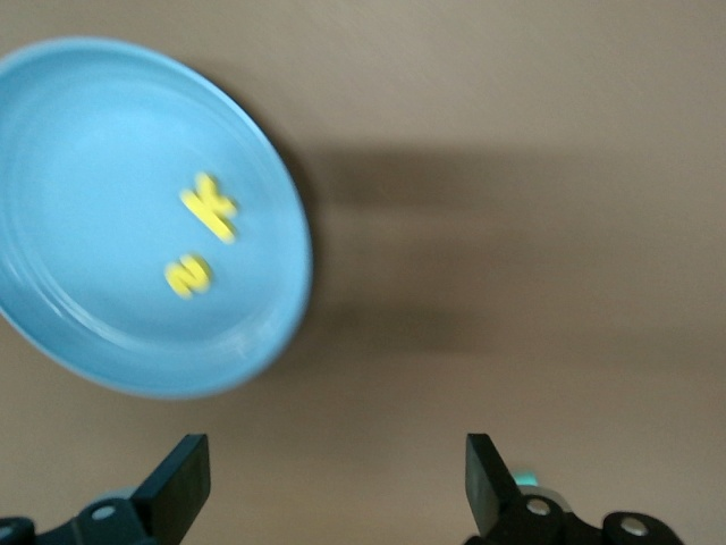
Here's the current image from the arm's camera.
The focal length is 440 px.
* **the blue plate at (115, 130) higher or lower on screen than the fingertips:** higher
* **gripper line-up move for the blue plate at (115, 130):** 0.123 m left, 0.134 m up
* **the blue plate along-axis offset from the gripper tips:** 0.079 m
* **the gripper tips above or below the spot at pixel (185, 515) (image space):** above
